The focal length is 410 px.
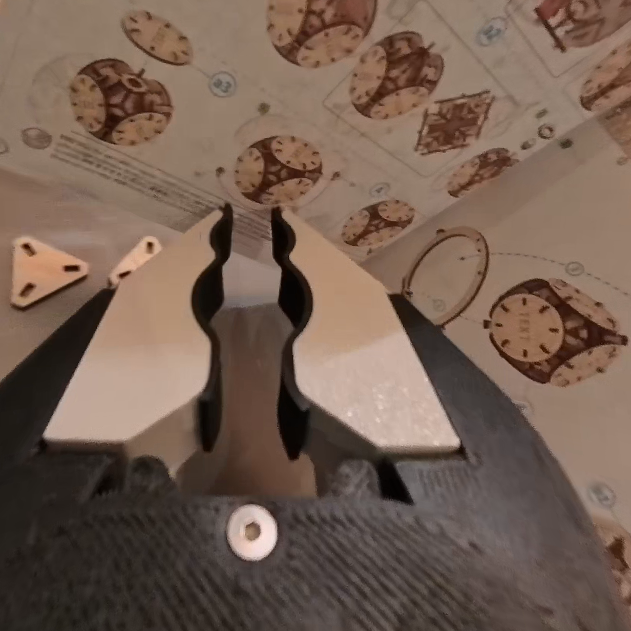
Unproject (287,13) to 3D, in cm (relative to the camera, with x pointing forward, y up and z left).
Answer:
(8.3, 6.8, 0.6)

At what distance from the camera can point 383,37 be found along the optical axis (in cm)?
9.6

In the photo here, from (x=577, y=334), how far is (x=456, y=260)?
48 millimetres

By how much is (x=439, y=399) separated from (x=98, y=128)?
3.98 inches

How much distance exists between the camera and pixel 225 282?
18.6 centimetres

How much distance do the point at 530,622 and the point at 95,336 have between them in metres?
0.075

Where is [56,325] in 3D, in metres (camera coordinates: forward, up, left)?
(0.142, -0.003, 0.096)

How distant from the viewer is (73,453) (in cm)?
6.2

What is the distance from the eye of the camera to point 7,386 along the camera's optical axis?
68 millimetres

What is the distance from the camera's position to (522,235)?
0.172 m

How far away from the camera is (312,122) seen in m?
0.113

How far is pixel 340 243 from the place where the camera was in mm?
171

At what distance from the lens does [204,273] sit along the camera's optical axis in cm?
9.6

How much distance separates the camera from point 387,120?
121 mm

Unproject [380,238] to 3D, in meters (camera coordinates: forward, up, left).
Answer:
(0.177, 0.034, -0.026)
